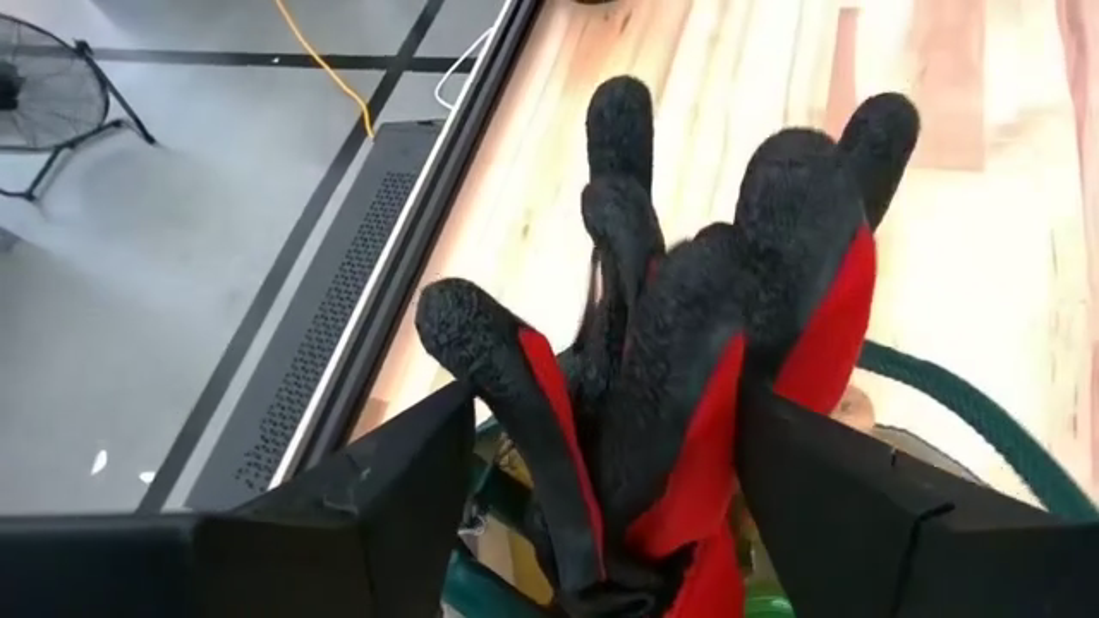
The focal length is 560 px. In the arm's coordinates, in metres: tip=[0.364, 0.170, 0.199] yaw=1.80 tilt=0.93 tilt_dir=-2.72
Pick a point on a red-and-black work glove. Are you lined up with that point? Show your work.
Red-and-black work glove: pixel (704, 369)
Spot straight below the gripper: (605, 410)
Gap right in the image ≈ 0.019 m
Gap up in the image ≈ 0.002 m
Image right, in the arm's axes = (cos(yaw), sin(yaw)) = (cos(1.80), sin(1.80)) = (-0.227, 0.974)
Image up, in the arm's axes = (-sin(yaw), cos(yaw)) = (-0.974, -0.227)
Move = gap right × image right + gap up × image up = 0.019 × (-0.227, 0.974) + 0.002 × (-0.974, -0.227) = (-0.006, 0.018) m
Goal = tip + move = (0.364, 0.170) + (-0.006, 0.018) = (0.358, 0.188) m
Distance to move = √((-0.006)² + 0.018²) = 0.019 m
Lined up (within 0.02 m)? 0.019 < 0.02, so yes
